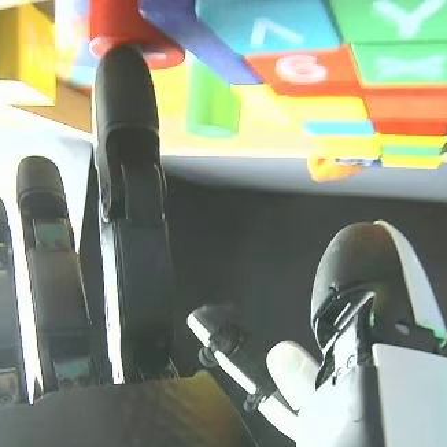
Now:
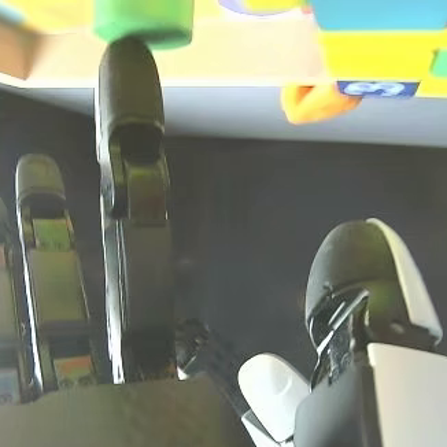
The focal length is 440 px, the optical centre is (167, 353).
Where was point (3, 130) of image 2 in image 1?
[91, 181]
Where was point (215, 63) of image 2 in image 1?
[259, 142]
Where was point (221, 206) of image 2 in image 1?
[260, 249]
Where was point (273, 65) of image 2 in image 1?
[296, 144]
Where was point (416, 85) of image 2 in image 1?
[379, 158]
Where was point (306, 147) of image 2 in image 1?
[336, 201]
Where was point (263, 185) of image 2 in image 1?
[298, 232]
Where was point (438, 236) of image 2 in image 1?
out of view
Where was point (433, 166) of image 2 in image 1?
out of view
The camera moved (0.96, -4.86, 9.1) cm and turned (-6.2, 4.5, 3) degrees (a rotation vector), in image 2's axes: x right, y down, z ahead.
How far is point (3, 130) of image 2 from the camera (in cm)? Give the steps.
Same point in image 1: (91, 181)
Lens distortion: too large to triangulate
Depth by eye: about 41.6 cm
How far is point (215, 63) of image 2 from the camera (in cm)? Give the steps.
Same point in image 1: (259, 142)
Lens distortion: too large to triangulate
Depth by eye: about 18.2 cm
